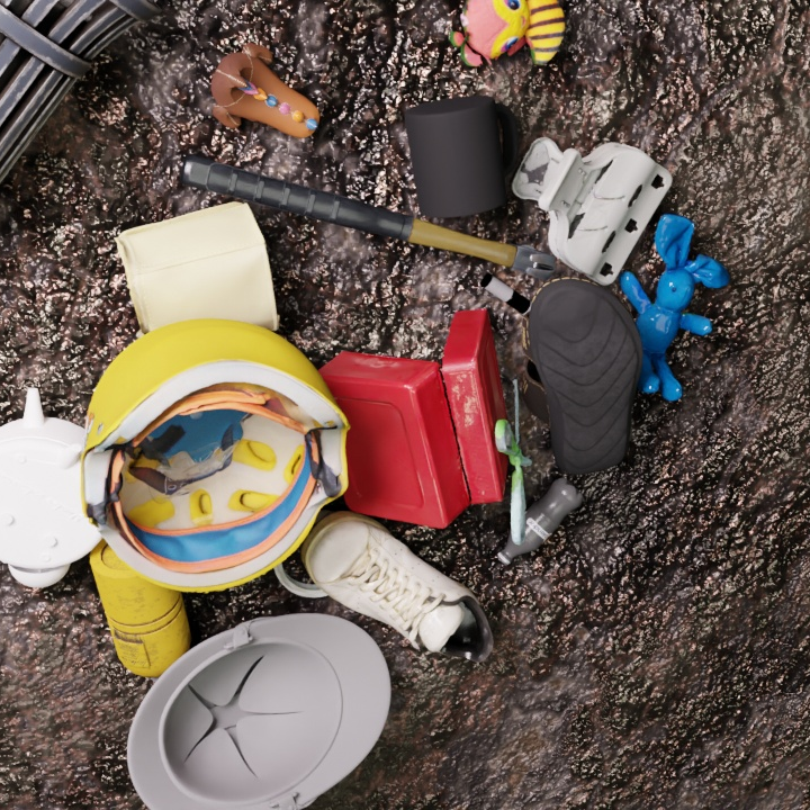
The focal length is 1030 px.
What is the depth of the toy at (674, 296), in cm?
102.3
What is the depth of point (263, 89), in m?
0.782
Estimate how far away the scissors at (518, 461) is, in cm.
99.2
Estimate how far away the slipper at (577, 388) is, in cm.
99.7
